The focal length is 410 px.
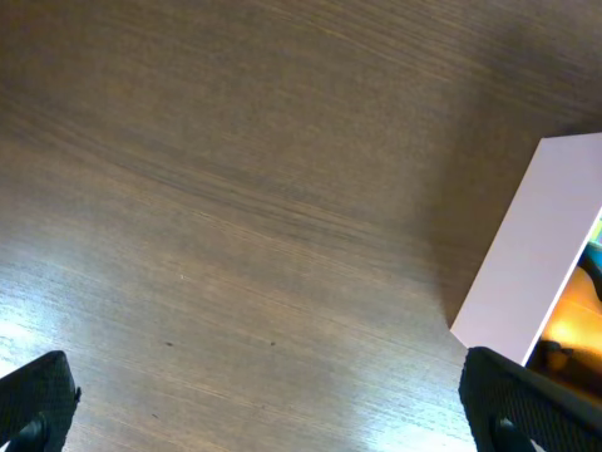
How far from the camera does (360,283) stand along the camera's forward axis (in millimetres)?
373

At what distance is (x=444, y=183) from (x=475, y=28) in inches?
5.10

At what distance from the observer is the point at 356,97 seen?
352mm

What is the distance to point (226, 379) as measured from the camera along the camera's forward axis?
38.5cm

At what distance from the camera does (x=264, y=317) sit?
0.377 m

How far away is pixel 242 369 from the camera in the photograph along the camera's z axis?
0.384 m

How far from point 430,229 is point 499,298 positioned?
0.078 metres

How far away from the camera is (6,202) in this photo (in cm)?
36.3

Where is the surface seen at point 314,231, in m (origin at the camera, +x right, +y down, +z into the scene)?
(0.011, 0.005, 0.367)

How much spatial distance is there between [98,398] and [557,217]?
0.431 metres

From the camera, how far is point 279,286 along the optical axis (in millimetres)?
373

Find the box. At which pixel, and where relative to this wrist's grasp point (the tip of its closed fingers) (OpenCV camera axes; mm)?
(548, 239), offset (184, -25, 207)

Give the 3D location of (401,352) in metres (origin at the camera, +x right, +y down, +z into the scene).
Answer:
(0.092, 0.116, 0.381)

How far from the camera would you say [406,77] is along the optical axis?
1.147 feet

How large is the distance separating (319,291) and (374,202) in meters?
0.094
